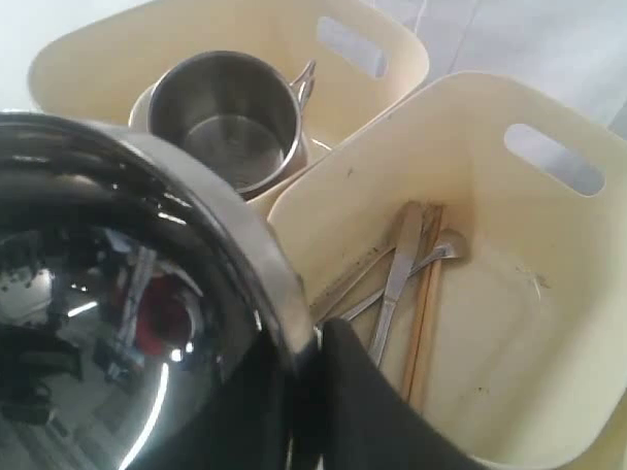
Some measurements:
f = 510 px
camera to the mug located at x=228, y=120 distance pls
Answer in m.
0.329

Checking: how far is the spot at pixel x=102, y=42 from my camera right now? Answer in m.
0.346

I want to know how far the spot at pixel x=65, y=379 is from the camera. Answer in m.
0.142

